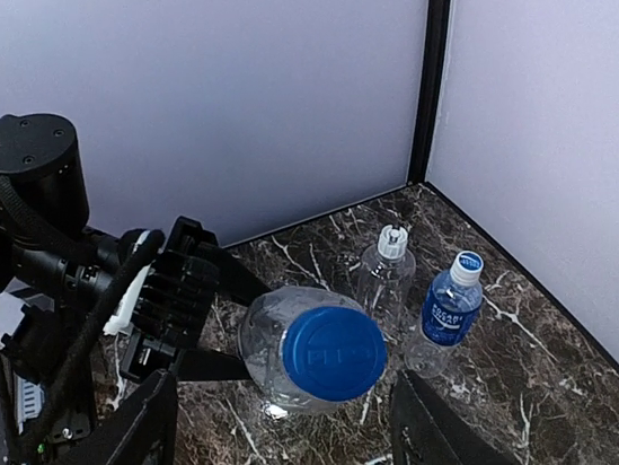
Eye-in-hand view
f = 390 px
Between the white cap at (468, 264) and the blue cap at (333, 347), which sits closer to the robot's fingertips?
the blue cap
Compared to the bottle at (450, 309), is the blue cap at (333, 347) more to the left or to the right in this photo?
left
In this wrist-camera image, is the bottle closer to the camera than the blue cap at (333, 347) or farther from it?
farther
